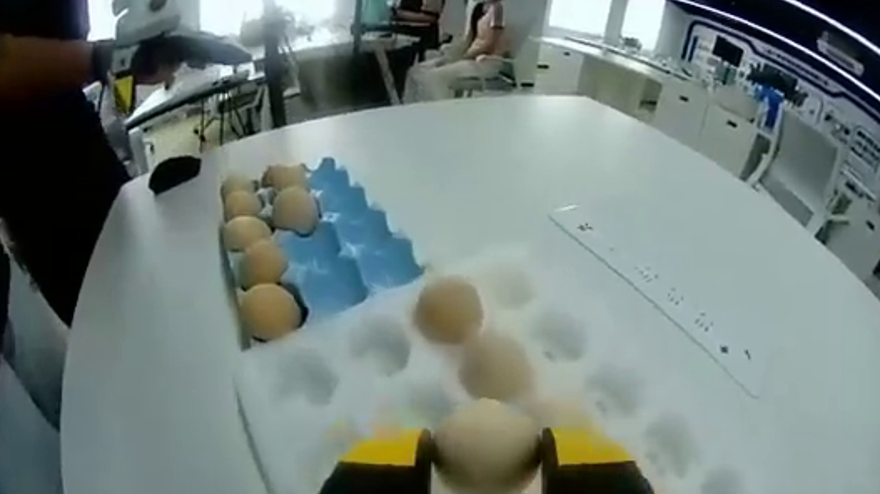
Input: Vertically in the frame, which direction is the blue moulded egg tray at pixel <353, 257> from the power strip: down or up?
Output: Up
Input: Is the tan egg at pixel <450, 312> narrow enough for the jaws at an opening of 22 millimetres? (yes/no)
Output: No
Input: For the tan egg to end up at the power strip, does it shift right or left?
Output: Right
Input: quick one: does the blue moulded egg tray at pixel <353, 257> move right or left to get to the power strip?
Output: Right
